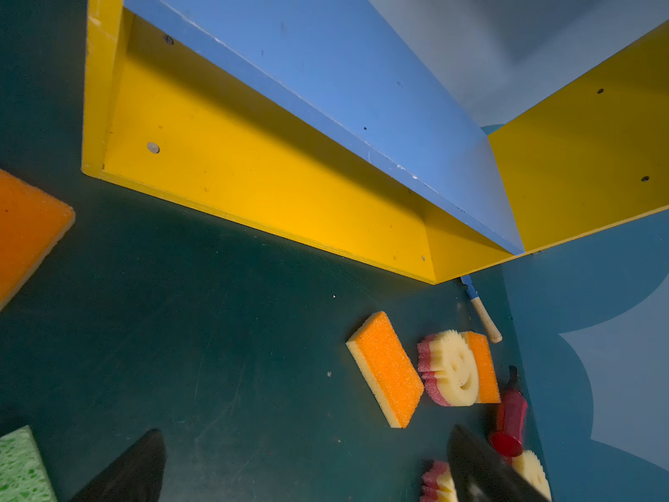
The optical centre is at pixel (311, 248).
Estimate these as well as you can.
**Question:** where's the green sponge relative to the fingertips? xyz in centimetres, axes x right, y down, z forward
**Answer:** [-15.0, 3.7, 4.4]

